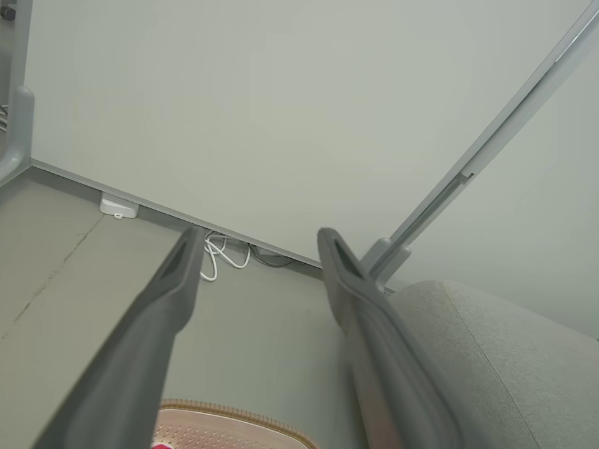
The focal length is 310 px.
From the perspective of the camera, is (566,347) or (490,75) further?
(490,75)

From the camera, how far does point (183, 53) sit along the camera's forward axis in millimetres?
569

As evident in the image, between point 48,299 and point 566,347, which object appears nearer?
point 48,299

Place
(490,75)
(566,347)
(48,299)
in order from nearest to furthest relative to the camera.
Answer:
(48,299), (566,347), (490,75)

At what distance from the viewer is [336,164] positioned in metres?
0.75

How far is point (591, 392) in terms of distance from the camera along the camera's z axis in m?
0.48

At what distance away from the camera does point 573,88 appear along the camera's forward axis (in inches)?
27.19

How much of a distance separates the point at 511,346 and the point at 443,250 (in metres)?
0.47

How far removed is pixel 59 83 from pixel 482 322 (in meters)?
0.93

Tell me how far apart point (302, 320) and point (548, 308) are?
95.5 cm

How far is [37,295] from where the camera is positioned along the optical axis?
0.52 m

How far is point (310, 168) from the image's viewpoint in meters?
0.75

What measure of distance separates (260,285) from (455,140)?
612 millimetres

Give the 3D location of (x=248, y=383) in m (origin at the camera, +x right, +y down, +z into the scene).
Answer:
(-0.103, 0.322, 0.618)

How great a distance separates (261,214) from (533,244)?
81.9 cm

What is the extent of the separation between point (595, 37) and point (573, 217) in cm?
49.4

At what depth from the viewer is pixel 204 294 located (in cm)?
72.4

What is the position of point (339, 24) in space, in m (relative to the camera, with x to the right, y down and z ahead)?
(0.077, -0.384, 0.572)

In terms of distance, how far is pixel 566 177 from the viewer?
82.4 cm

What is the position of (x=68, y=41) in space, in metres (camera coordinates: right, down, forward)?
(-0.449, -0.358, 0.530)

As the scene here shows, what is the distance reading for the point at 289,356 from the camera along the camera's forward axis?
720 millimetres

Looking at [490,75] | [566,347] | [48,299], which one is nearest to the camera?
[48,299]

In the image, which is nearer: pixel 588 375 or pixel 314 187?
pixel 588 375
